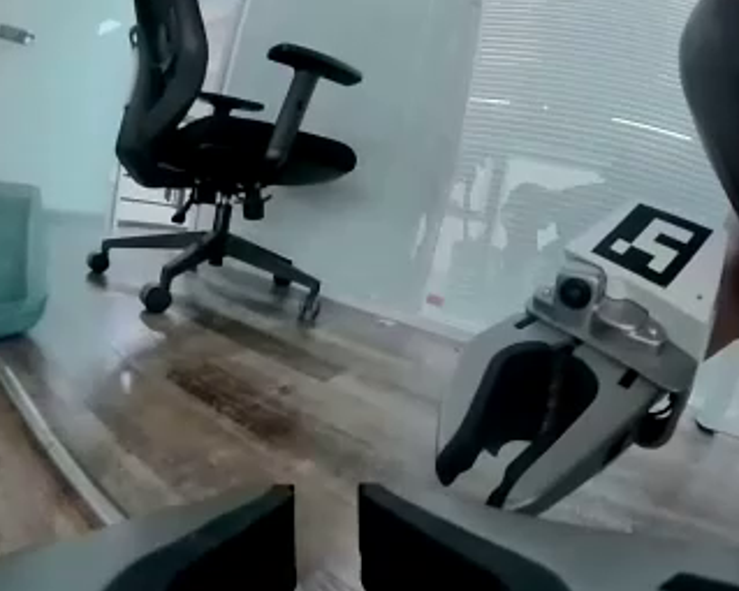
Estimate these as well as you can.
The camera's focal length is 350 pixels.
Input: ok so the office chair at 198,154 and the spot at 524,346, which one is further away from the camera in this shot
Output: office chair at 198,154
